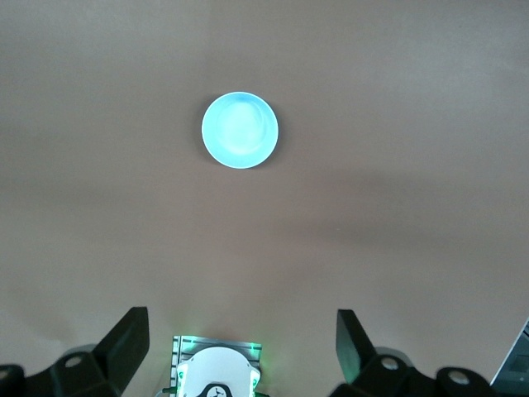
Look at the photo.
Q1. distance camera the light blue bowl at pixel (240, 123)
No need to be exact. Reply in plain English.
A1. From the viewpoint of this photo, the light blue bowl at pixel (240, 123) is 54 cm away.

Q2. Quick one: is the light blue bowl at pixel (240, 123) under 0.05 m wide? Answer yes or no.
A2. No

